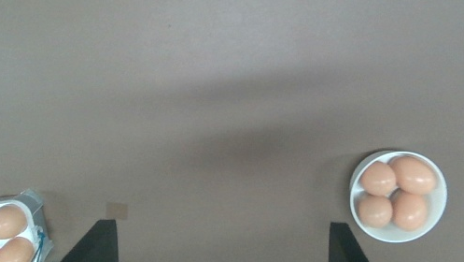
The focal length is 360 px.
The bowl at (390, 233) is approximately 11.8 cm in width.
Measured from the camera, the bowl at (390, 233) is 45.7 cm away.
